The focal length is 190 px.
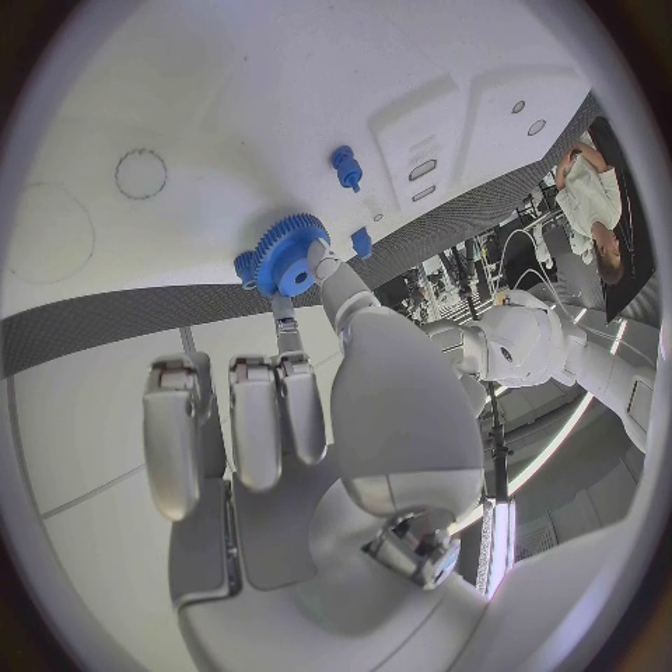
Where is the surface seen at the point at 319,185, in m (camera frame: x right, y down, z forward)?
(-0.006, -0.080, 0.112)

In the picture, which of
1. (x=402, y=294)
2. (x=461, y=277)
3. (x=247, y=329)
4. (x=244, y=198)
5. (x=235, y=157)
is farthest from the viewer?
(x=402, y=294)

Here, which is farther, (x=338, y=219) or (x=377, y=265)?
(x=377, y=265)

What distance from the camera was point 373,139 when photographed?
3.44 inches

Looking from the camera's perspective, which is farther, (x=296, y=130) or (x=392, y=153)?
(x=392, y=153)

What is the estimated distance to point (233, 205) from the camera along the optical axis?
3.65 inches

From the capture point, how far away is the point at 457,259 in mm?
670

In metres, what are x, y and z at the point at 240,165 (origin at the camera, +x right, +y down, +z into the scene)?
(-0.044, -0.067, 0.073)

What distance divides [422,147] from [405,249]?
251 mm

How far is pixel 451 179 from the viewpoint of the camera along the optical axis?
0.469 feet

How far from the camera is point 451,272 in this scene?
2.172 feet

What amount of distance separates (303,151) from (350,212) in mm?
81

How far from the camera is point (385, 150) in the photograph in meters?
0.096

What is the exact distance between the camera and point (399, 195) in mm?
148

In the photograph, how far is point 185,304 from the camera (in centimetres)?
15.3

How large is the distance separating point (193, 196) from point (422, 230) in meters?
0.307

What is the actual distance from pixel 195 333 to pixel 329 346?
2.382 ft

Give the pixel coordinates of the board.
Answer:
[212, 114]
